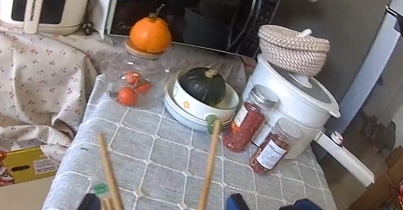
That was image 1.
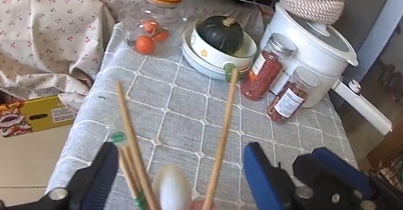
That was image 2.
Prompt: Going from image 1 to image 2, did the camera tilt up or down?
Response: down

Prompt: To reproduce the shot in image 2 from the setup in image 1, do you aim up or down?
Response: down

